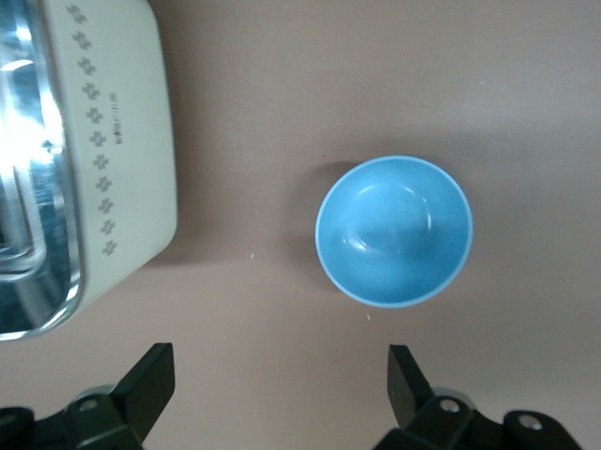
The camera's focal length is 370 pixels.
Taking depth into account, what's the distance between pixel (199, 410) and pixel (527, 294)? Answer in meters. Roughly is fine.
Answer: about 0.38 m
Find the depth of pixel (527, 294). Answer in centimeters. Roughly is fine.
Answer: about 38 cm
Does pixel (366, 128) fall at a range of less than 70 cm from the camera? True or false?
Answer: true
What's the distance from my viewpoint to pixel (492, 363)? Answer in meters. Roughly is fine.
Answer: about 0.40 m
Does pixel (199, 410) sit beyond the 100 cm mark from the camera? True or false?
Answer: false
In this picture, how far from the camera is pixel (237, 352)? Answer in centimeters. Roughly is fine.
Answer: about 40 cm
